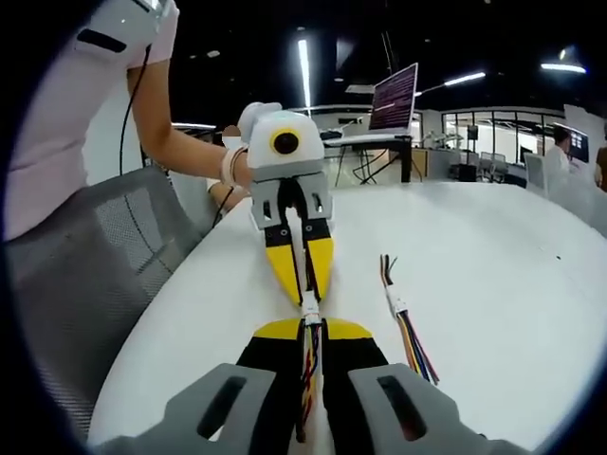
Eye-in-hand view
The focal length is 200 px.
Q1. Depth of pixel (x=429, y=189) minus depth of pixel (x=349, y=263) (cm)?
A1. 28.1

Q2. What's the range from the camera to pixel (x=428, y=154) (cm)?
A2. 386.1

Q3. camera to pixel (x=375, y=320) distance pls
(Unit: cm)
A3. 14.8

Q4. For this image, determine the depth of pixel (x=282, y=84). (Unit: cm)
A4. 373.4

